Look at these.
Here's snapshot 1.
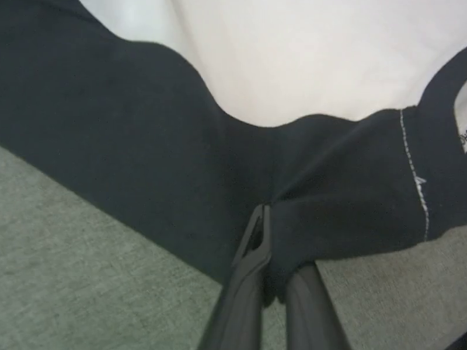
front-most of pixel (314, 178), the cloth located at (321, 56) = pixel (314, 178)
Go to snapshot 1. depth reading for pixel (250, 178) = 13.1 cm
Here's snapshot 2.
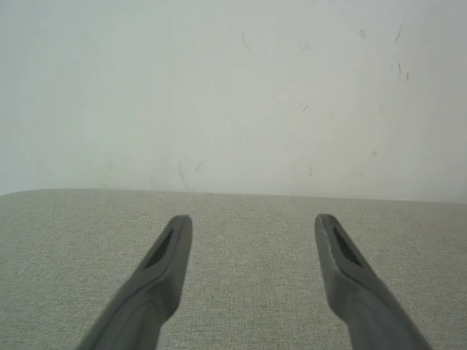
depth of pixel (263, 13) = 51.2 cm
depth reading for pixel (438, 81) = 54.7 cm
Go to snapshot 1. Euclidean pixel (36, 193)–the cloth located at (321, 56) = 14.9 cm
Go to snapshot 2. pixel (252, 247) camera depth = 35.3 cm
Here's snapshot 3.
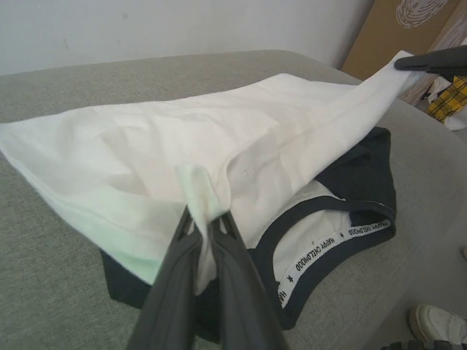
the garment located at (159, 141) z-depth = 19.9 cm
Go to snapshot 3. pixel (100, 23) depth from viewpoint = 44.4 cm
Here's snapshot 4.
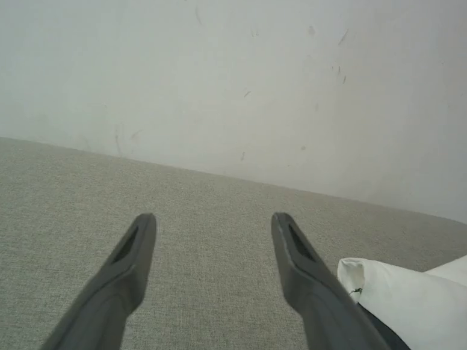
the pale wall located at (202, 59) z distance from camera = 53.1 cm
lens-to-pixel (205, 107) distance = 57.5 cm
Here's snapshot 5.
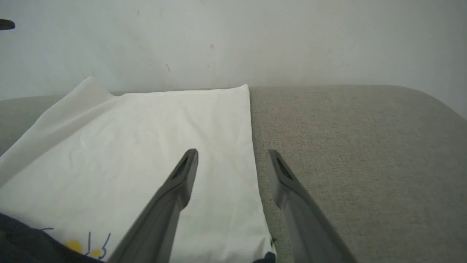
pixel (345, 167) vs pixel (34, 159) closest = pixel (345, 167)
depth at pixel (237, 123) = 23.9 cm
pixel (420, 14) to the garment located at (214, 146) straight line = 48.2 cm
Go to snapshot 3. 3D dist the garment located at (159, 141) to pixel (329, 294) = 18.3 cm
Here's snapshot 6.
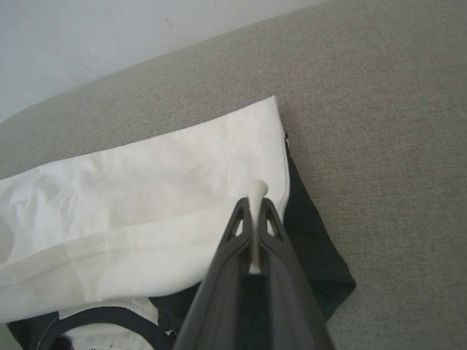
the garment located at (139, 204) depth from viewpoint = 21.2 cm
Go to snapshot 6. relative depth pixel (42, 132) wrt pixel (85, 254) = 23.2 cm
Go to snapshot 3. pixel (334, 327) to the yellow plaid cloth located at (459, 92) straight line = 147.1 cm
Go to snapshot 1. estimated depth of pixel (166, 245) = 13.1 cm
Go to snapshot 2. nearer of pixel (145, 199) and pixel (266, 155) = pixel (145, 199)
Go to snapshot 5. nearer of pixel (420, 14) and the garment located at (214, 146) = the garment located at (214, 146)
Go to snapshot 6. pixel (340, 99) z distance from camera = 21.8 cm
